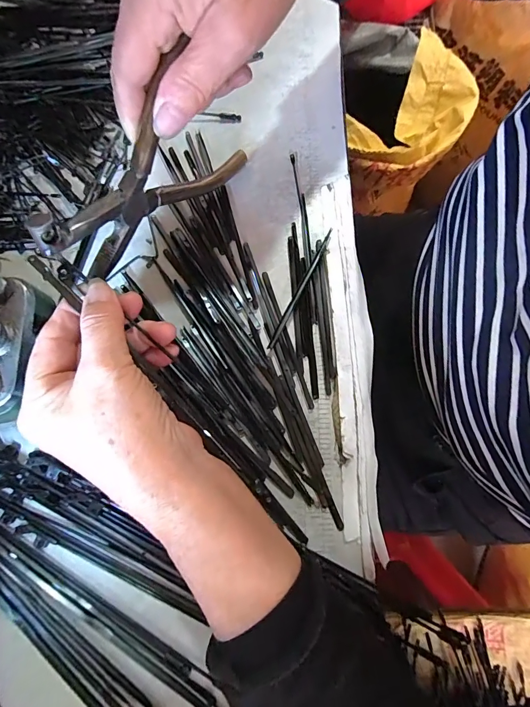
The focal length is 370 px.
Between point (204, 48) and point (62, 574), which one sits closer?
point (204, 48)

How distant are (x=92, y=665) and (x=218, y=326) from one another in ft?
0.690

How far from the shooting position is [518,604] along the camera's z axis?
615 mm

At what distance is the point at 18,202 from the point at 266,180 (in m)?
0.188

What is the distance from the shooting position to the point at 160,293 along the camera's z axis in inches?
10.21

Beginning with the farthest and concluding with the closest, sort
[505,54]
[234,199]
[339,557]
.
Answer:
[505,54]
[234,199]
[339,557]

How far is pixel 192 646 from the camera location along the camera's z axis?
0.672 ft

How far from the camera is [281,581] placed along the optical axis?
16.1 centimetres

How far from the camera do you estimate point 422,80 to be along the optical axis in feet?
1.996

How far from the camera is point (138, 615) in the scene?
0.215 metres

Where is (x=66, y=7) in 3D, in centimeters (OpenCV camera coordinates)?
(-16.4, -28.6, 30.2)

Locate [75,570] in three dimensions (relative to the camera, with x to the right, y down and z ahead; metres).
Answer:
(-0.114, 0.131, 0.221)

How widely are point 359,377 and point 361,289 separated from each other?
2.46 inches

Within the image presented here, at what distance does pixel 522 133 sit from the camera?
0.657 ft

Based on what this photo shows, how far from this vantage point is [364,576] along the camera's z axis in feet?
0.705

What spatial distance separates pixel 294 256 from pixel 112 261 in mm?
121

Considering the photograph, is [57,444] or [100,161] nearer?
[57,444]

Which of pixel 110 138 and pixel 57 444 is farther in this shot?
pixel 110 138

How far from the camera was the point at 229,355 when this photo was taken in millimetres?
243

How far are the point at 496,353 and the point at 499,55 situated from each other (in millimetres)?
757

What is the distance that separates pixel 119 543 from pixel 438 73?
0.780 metres

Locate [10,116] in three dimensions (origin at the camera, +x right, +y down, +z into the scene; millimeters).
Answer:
(-196, -182, 281)

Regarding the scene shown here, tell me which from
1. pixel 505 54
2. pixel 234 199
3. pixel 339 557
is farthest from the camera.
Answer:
pixel 505 54
